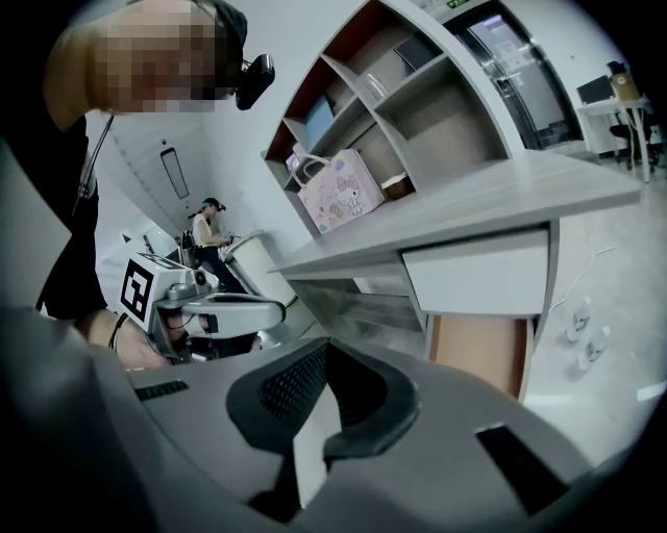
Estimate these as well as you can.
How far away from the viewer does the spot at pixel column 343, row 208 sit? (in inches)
25.3 in

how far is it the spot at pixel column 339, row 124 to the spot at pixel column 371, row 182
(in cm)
24.8 cm

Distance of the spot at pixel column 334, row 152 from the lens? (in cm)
60.6 cm

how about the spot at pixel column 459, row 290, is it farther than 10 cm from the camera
yep

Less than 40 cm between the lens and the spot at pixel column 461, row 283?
yep

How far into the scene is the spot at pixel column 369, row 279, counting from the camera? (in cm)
97.6 cm

